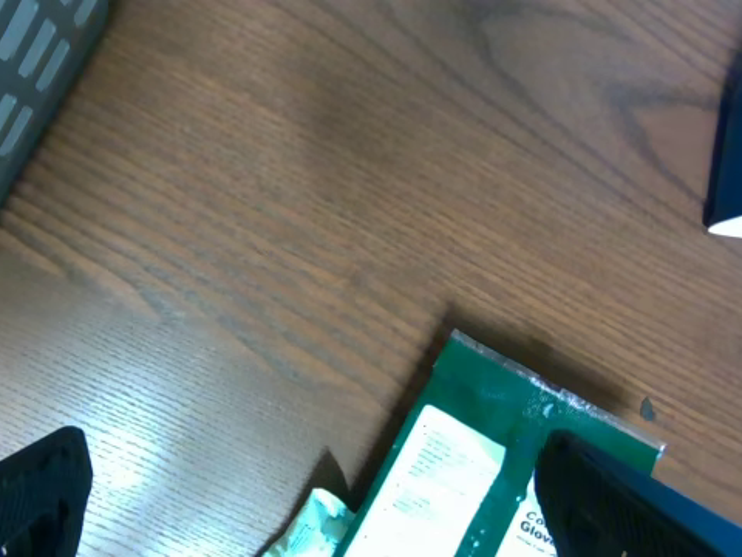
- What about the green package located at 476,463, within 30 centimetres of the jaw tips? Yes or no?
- yes
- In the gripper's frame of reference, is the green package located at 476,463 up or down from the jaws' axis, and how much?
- down 14.2 centimetres
